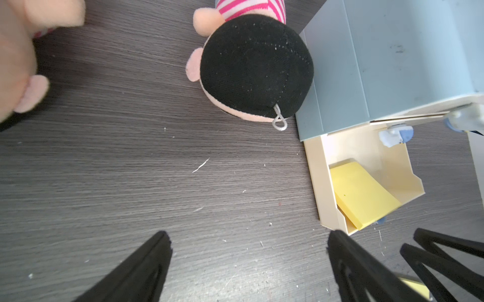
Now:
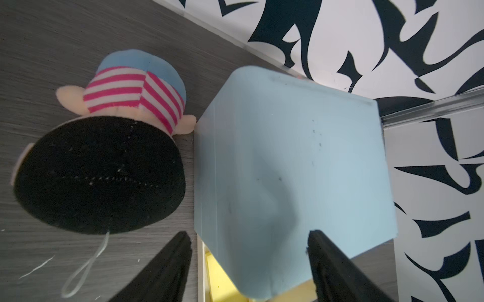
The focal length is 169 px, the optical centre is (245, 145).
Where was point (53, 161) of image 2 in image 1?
[244, 34]
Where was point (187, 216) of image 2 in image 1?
[292, 132]
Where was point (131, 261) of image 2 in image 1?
[260, 165]
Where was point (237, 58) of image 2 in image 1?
out of view
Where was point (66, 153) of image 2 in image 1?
[250, 28]
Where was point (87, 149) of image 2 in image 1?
[262, 25]
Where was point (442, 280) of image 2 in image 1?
out of view
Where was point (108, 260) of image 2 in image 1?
[244, 163]
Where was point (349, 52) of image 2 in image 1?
out of view
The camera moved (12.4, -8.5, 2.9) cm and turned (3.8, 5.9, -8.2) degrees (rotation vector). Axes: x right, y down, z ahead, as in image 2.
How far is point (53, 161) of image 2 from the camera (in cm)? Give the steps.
Same point in image 1: (244, 34)
Lens distortion: small, but non-square pixels can throw off triangulation
Depth by eye ≈ 11.2 cm
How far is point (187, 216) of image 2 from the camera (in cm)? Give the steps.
Same point in image 1: (292, 132)
Lens distortion: small
Without the rotation = (292, 132) rotated by (-3.8, -5.9, 8.2) degrees = (274, 149)
Disparity in x = 274 - 187 = 87 px
Pixels from centre = 274 - 245 = 29 px
Depth = (focal length · move right - pixels from centre · move ahead) / disparity = (169 · 12.4 - 29 · 2.9) / 87 = (2095.6 - 84.1) / 87 = 2011.5 / 87 = 23.1 cm
